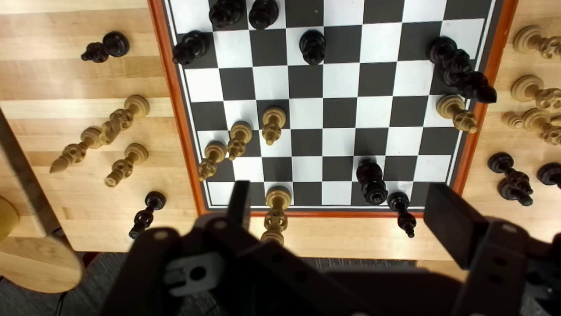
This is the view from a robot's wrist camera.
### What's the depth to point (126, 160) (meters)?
Point (126, 160) sits about 0.420 m away.

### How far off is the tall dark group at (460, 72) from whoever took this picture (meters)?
I'd say 0.298 m.

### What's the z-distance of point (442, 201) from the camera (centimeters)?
Somewhere near 14.4 cm.

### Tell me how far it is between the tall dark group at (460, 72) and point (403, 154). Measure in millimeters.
Estimated: 134 mm.

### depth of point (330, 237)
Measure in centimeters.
Its depth is about 52.0 cm.

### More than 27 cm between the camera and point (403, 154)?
Yes

